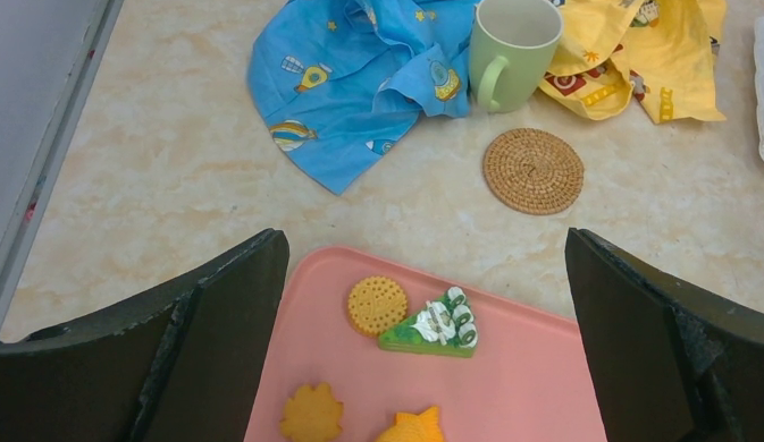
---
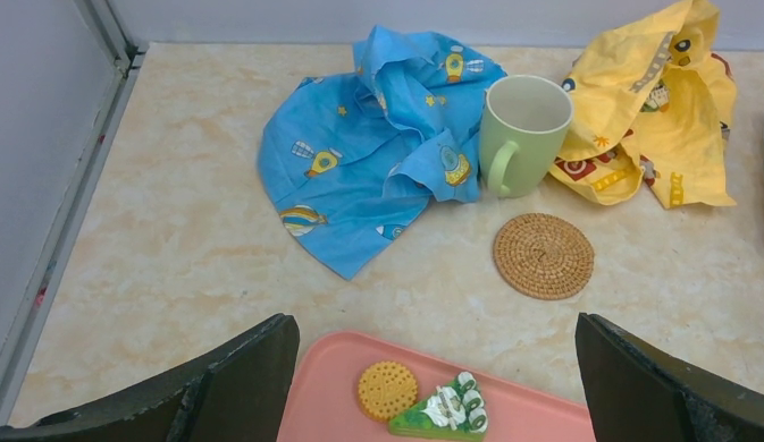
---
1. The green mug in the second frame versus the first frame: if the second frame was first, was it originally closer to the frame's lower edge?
yes
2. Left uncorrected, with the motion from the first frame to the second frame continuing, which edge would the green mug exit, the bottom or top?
bottom
